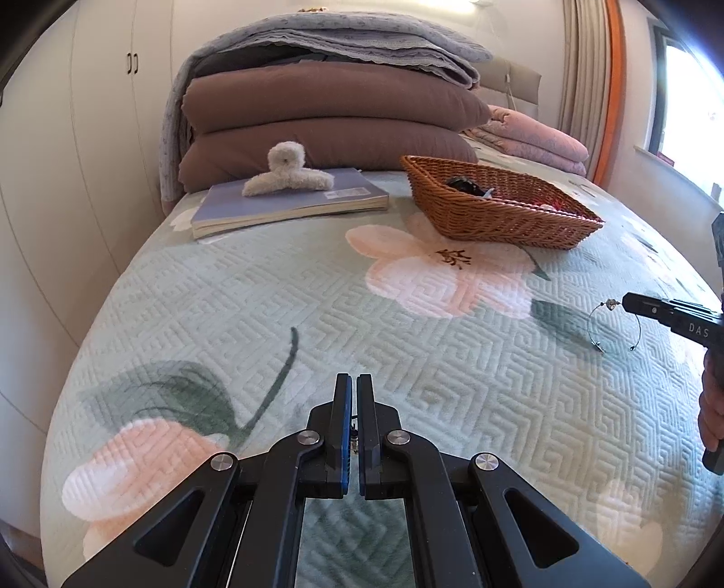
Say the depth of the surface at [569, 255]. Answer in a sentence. The range from the camera to the surface at [569, 255] is 12.1 in.
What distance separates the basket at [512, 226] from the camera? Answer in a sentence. In camera coordinates, the basket at [512, 226] has a depth of 11.1 in.
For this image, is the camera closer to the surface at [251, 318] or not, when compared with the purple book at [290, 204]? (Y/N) Y
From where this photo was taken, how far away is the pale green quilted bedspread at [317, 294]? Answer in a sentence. The distance between the lens and the pale green quilted bedspread at [317, 294] is 8.9 in.
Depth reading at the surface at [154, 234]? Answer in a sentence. From the lens, the surface at [154, 234] is about 12.7 in away.
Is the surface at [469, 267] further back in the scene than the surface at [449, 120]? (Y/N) N
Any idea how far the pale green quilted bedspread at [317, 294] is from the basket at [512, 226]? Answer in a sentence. distance from the pale green quilted bedspread at [317, 294] to the basket at [512, 226] is roughly 9.3 in
